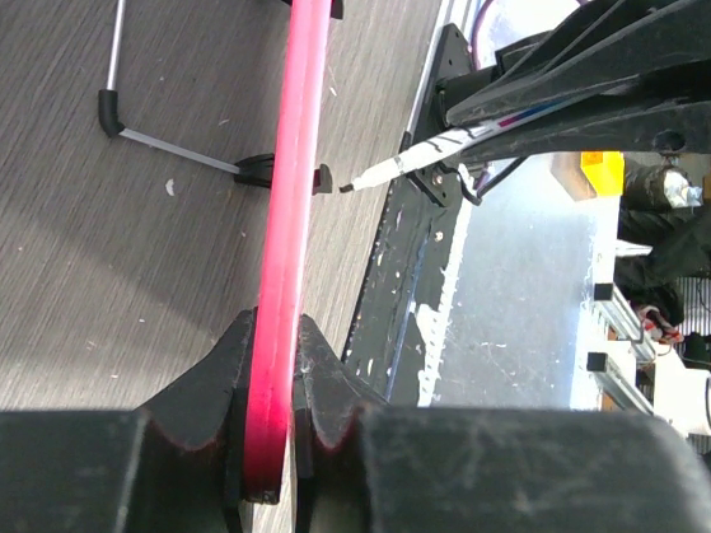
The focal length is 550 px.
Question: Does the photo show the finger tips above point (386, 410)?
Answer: Yes.

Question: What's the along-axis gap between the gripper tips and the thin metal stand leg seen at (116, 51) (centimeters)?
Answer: 21.4 cm.

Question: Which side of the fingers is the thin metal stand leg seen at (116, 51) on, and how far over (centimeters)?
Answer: 9.2 cm left.

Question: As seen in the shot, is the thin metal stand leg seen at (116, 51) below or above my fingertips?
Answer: Above.

